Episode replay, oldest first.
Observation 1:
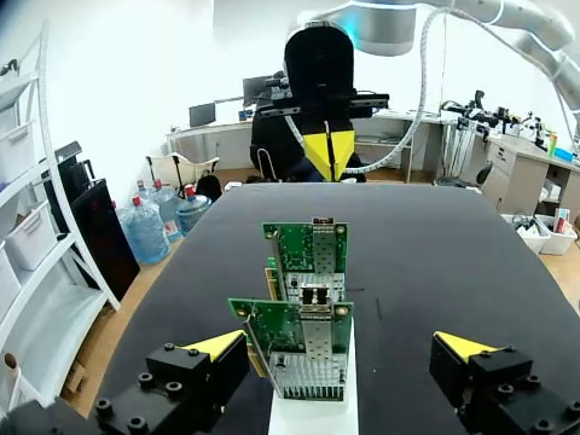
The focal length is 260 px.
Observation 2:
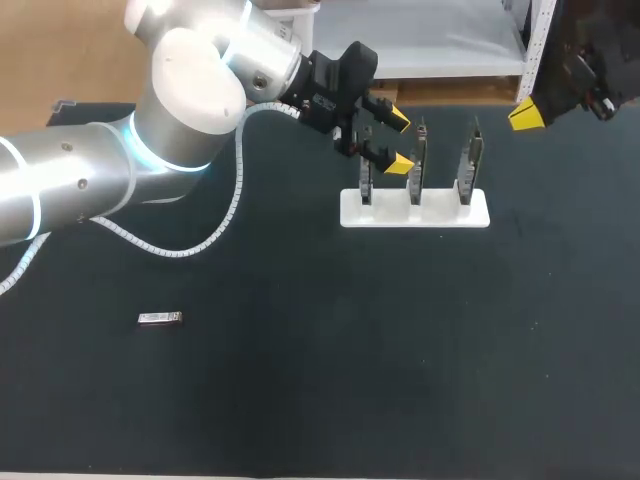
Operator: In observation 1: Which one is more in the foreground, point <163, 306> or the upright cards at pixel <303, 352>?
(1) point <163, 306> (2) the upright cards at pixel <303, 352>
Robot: 2
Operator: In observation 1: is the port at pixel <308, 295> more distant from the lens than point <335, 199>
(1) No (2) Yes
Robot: 1
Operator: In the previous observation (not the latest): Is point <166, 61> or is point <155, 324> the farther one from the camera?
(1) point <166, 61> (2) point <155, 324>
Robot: 1
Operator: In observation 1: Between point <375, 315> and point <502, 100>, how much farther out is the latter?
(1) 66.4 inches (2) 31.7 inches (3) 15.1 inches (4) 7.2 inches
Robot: 1
